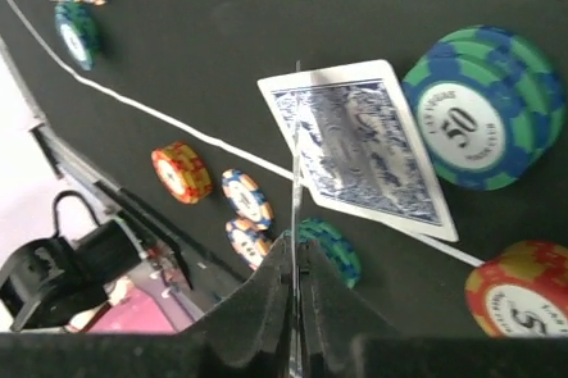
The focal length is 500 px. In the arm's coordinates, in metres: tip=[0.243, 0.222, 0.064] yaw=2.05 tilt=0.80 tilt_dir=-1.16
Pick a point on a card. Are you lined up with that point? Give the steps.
Card: at (367, 165)
Spot straight below the gripper: (394, 172)
Error right in the image ≈ -0.016 m
Error up in the image ≈ -0.011 m
Image right, in the arm's axes = (cos(yaw), sin(yaw)) = (cos(2.05), sin(2.05)) = (-0.461, 0.887)
Image up, in the arm's axes = (-sin(yaw), cos(yaw)) = (-0.887, -0.461)
Move = error right * image right + error up * image up = -0.016 * (-0.461, 0.887) + (-0.011) * (-0.887, -0.461) = (0.017, -0.009) m
Goal = tip + move = (0.243, 0.222) + (0.017, -0.009) = (0.260, 0.213) m
Length of the move = sqrt(0.017^2 + (-0.009)^2) = 0.019 m
Lined up (within 0.02 m)? 0.019 < 0.02, so yes
